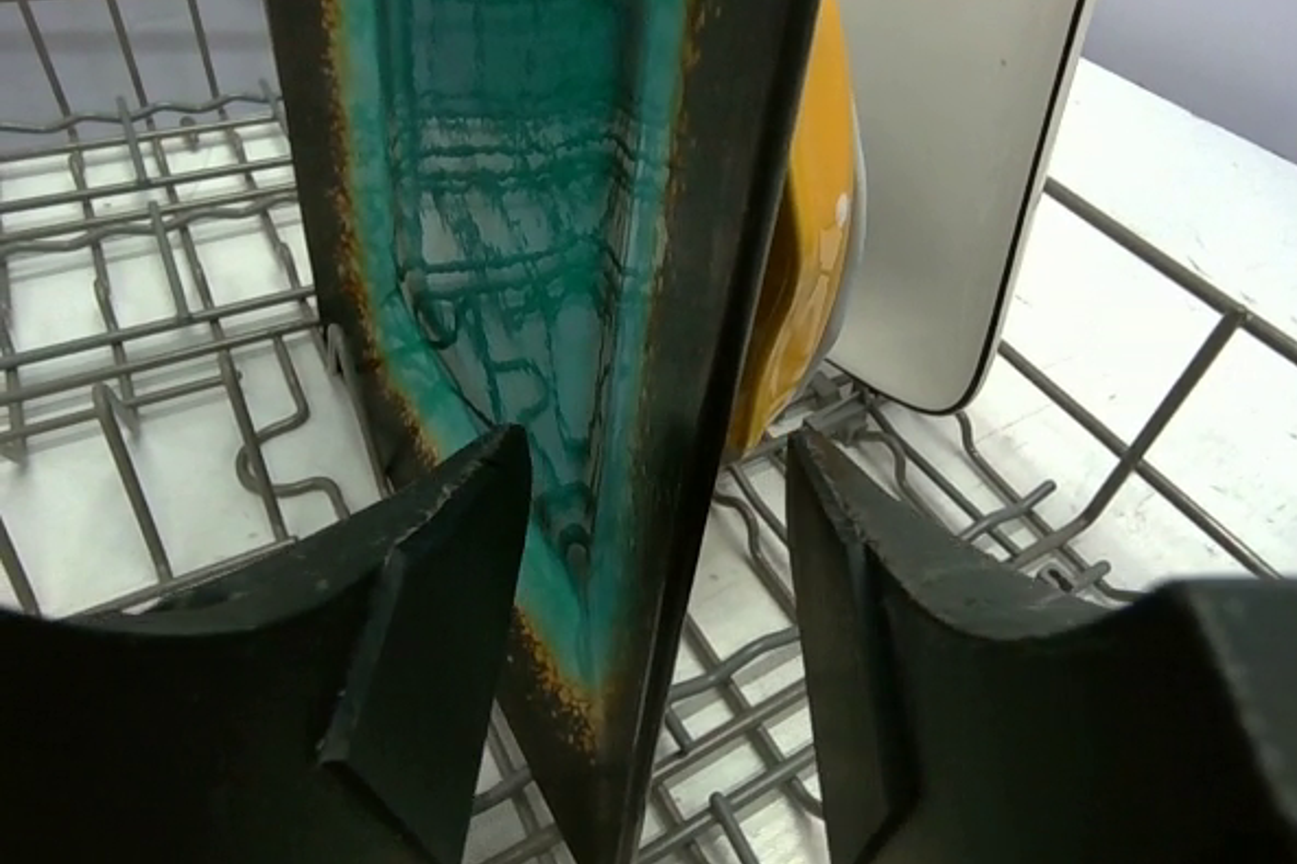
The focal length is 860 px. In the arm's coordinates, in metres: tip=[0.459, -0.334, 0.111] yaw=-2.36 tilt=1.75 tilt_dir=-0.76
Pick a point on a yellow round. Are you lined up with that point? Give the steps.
Yellow round: at (808, 259)
Where the gripper would land, going straight down: (611, 714)
Offset right in the picture ≈ 0.025 m
Offset up in the picture ≈ 0.027 m
Picture right, in the arm's axes = (cos(yaw), sin(yaw)) = (cos(-2.36), sin(-2.36)) = (-0.710, -0.704)
Picture up, in the arm's axes = (-sin(yaw), cos(yaw)) = (0.704, -0.710)
Move = offset right · picture right + offset up · picture up = 0.025 · (-0.710, -0.704) + 0.027 · (0.704, -0.710) = (0.001, -0.037) m
Goal = tip + move = (0.459, -0.334) + (0.001, -0.037) = (0.460, -0.371) m
Length of the move = √(0.001² + (-0.037)²) = 0.037 m
Lined up (within 0.02 m)? 0.037 ≥ 0.02, so no
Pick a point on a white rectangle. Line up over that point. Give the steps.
White rectangle: at (974, 60)
Where the gripper would land, going straight down: (611, 714)
Offset right in the picture ≈ 0.078 m
Offset up in the picture ≈ 0.120 m
Picture right, in the arm's axes = (cos(yaw), sin(yaw)) = (cos(-2.36), sin(-2.36)) = (-0.710, -0.704)
Picture up, in the arm's axes = (-sin(yaw), cos(yaw)) = (0.704, -0.710)
Move = offset right · picture right + offset up · picture up = 0.078 · (-0.710, -0.704) + 0.120 · (0.704, -0.710) = (0.029, -0.140) m
Goal = tip + move = (0.459, -0.334) + (0.029, -0.140) = (0.488, -0.474) m
Length of the move = √(0.029² + (-0.140)²) = 0.143 m
Lined up already (within 0.02 m)? 0.143 ≥ 0.02, so no
